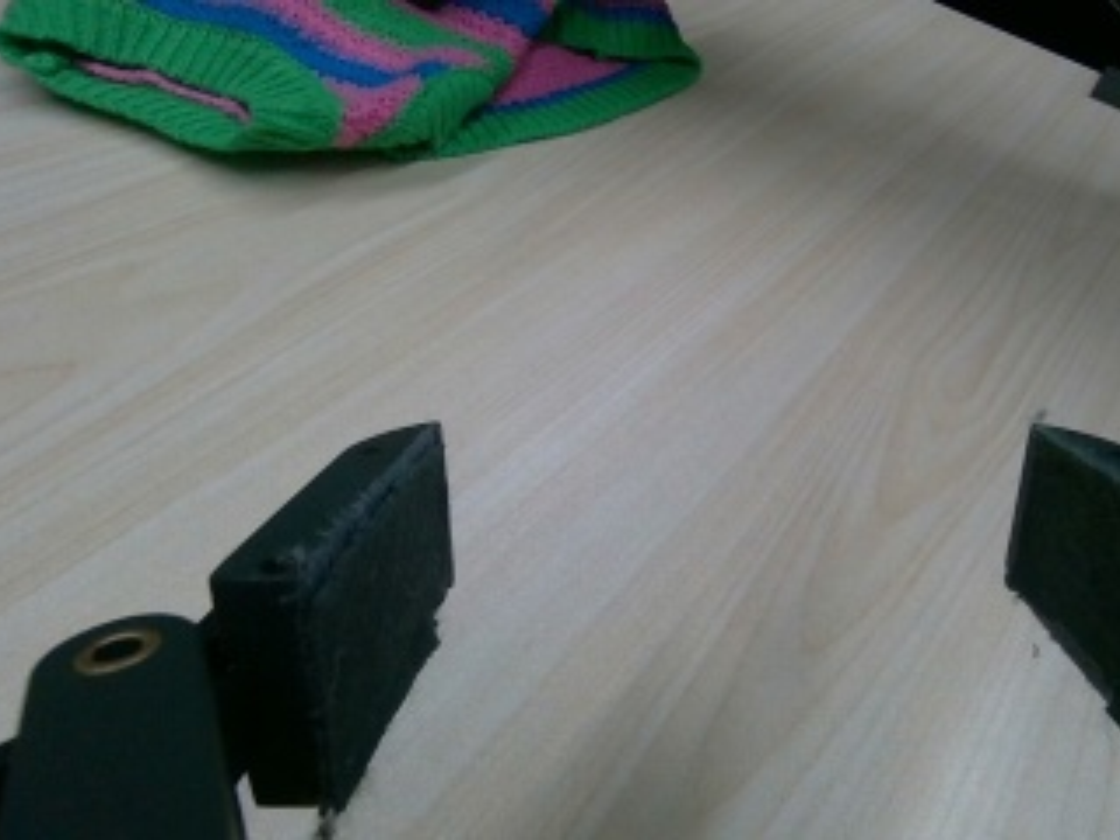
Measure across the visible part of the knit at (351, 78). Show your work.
Physical size ≈ 22.1 cm
Edge pixels: (36, 78), (694, 78)
Size in pixels = 694 - 36 = 658 px
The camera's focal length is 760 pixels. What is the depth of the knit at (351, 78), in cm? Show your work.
Depth = focal length · physical size / size in pixels = 760 · 22.1 / 658 = 25.5 cm
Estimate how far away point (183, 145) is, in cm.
23.0
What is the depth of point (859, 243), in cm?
26.0
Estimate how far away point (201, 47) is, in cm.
23.9
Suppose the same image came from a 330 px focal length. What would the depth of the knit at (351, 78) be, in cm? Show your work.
Depth = focal length · physical size / size in pixels = 330 · 22.1 / 658 = 11.1 cm
